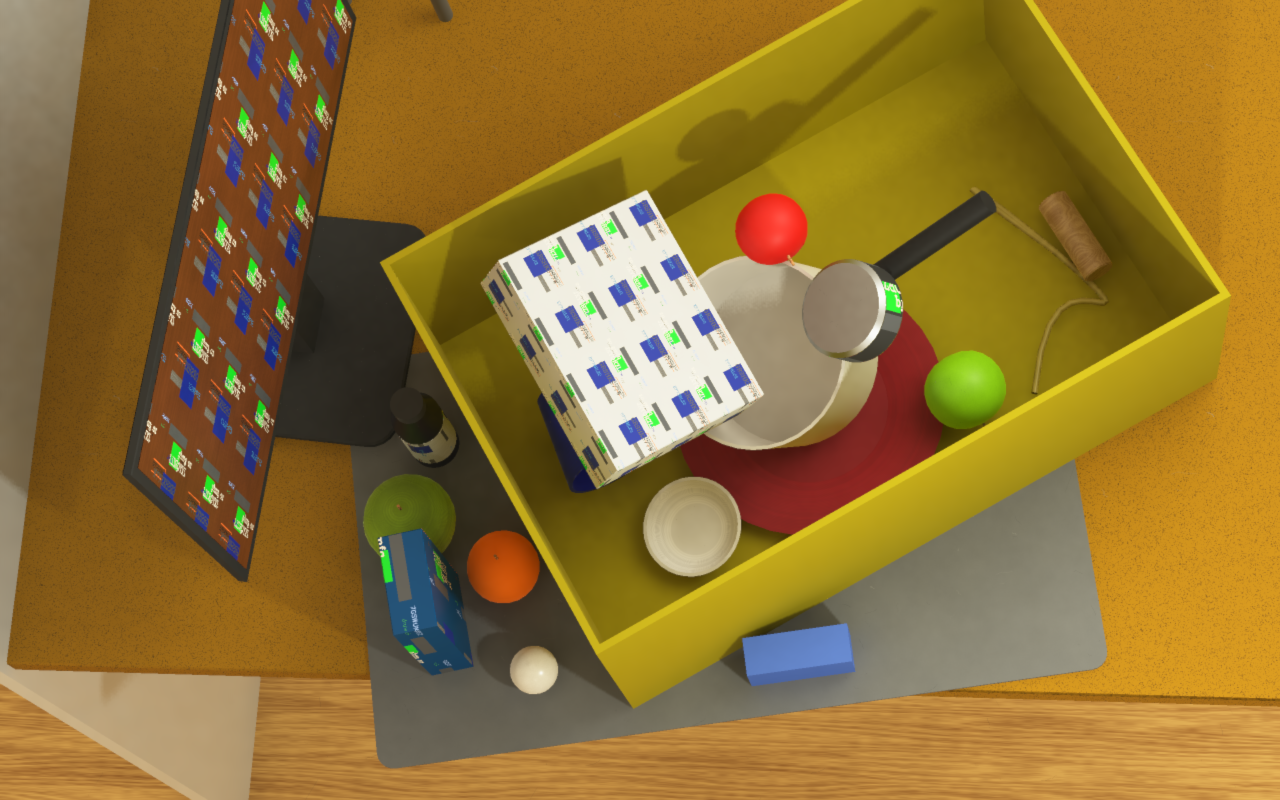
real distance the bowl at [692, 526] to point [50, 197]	2 ft
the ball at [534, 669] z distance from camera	8 ft
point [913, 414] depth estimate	9 ft
